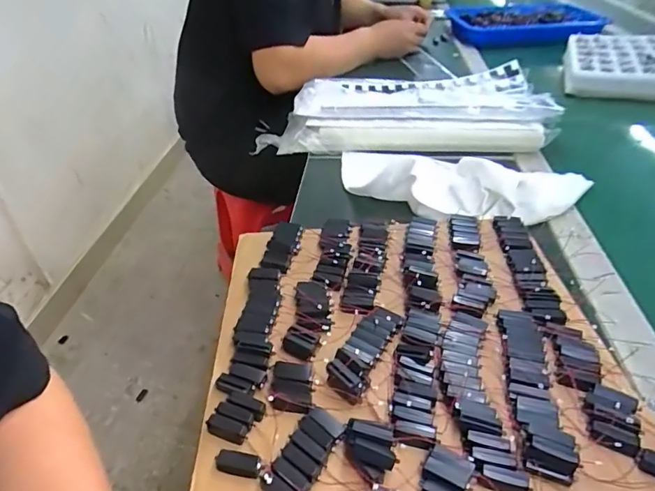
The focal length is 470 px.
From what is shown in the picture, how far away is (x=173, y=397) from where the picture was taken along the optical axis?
3.935ft

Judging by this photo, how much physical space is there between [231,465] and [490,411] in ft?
0.58

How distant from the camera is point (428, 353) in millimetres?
360

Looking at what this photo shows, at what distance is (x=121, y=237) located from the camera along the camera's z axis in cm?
170.3

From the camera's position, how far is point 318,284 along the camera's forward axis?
0.43 metres

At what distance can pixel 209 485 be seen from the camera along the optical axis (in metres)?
0.30

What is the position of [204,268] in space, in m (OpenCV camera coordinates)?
(-0.415, 0.077, 1.582)

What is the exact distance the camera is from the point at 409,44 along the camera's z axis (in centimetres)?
105.6

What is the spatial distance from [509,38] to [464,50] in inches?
5.04

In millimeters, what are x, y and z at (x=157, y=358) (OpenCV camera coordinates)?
(-478, 317, 1312)

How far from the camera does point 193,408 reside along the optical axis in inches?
45.76

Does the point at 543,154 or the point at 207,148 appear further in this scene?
the point at 207,148

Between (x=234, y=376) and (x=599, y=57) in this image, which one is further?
(x=599, y=57)

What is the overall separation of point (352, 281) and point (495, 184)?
210mm

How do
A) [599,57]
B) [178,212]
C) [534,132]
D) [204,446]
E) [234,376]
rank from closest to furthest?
1. [204,446]
2. [234,376]
3. [534,132]
4. [599,57]
5. [178,212]

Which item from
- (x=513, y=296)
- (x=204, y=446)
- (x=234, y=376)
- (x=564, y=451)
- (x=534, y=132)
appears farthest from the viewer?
(x=534, y=132)

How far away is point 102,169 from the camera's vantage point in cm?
158.4

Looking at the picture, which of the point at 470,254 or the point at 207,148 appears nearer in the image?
the point at 470,254

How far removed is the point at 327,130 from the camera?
0.69 meters

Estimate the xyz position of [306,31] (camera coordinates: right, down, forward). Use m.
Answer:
(-0.040, -0.411, 0.897)

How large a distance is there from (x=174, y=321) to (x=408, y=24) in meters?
1.02

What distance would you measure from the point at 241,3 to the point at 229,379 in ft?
2.84

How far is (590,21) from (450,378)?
108.8cm
